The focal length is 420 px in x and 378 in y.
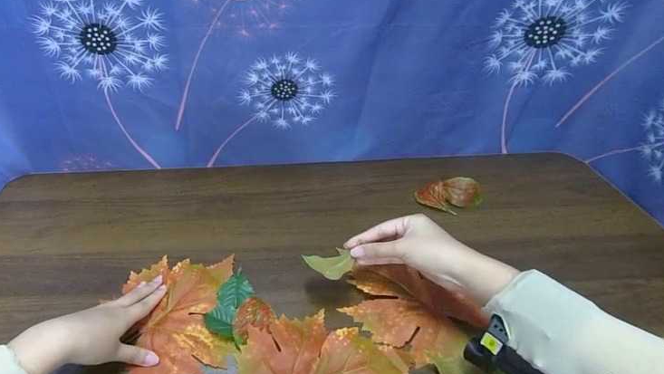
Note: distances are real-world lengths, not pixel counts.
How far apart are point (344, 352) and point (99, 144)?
0.523 meters

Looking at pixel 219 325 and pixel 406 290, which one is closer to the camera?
pixel 219 325

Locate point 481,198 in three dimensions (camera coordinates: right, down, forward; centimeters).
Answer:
(22.3, 1.7, 72.8)

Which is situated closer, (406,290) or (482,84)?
(406,290)

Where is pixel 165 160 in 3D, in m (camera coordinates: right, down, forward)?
(-0.293, -0.051, 0.703)

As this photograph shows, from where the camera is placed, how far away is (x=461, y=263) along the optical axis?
0.447 m

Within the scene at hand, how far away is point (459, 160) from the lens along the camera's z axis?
0.832 m

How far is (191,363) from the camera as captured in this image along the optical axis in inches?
17.51

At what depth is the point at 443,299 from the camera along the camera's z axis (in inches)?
21.63

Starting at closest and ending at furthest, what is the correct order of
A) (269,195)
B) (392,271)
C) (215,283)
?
1. (215,283)
2. (392,271)
3. (269,195)

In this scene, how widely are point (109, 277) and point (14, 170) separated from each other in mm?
334

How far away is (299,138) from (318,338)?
36.6cm

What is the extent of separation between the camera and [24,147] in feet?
2.064

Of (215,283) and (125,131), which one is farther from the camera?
(125,131)

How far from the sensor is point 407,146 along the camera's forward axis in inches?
31.04

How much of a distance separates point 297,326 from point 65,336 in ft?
0.803

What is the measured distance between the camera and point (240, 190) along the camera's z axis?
699 mm

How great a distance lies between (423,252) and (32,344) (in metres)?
0.378

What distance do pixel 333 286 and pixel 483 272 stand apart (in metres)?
0.188

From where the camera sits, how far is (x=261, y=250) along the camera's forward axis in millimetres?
596

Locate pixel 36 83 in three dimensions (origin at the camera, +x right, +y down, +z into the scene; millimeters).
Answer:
(-436, -170, 538)

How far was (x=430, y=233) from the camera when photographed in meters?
0.478

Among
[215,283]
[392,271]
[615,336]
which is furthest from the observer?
[392,271]
